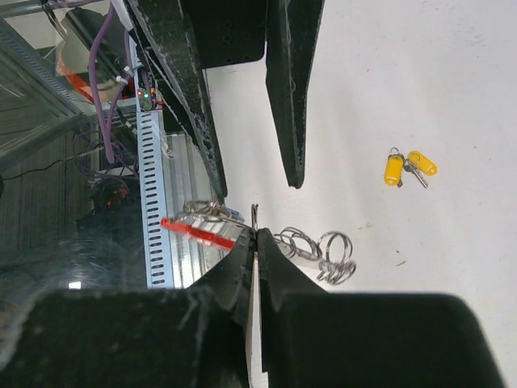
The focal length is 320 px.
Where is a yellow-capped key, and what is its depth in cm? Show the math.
Pixel: (422, 163)
Opposite edges: (410, 153), (434, 173)
Size in the image = √((434 - 410)² + (173 - 153)²) = 31 px
True size ≈ 4.7 cm
Depth = focal length · true size / size in the image = 320 · 4.7 / 31 = 48.5 cm
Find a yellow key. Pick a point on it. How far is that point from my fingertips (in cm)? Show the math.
Where the fingertips would meet: at (256, 233), depth ≈ 14.9 cm
Yellow key: at (396, 161), depth ≈ 47.7 cm
Forward = object depth - fingertip depth = 47.7 - 14.9 = 32.8 cm
Right of the fingertips ≈ 20.9 cm
Down from the fingertips ≈ -7.1 cm
Straight-line distance = √(forward² + right² + down²) = √(32.8² + 20.9² + (-7.1)²) = 39.5 cm
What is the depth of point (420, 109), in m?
0.506
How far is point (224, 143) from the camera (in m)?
0.505
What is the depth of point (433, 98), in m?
0.511
